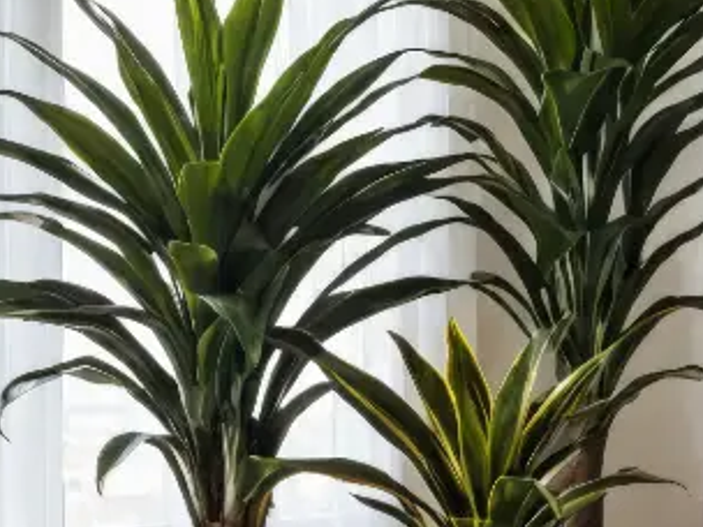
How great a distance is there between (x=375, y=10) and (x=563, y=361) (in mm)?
813

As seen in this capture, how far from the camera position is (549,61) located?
155 inches

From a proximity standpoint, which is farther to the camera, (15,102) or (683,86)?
(683,86)

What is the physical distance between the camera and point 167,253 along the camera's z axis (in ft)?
10.9

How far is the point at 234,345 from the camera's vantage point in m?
3.32

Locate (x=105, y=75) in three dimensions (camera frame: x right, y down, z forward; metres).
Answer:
(-0.48, -0.37, 4.08)

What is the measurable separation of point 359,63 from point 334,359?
1296mm

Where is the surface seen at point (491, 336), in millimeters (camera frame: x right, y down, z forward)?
(324, 169, 4778)

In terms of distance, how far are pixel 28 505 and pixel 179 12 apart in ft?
3.41

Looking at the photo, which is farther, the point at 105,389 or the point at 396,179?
the point at 105,389

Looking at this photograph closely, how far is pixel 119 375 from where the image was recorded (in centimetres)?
334

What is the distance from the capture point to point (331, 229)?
3361 mm

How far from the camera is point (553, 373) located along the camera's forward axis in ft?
13.9

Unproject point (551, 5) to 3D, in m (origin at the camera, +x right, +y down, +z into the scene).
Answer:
(0.38, -0.48, 3.88)

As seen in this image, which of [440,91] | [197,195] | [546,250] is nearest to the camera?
[197,195]

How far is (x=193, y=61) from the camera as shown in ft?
10.9

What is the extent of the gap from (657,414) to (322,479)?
830 millimetres

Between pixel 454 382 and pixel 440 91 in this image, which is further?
pixel 440 91

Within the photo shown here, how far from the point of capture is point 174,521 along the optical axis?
4.16 m

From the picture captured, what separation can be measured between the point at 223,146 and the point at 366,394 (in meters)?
0.46

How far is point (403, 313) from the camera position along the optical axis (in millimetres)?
4522

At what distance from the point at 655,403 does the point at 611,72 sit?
112cm

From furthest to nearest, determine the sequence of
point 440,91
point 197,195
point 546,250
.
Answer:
point 440,91
point 546,250
point 197,195
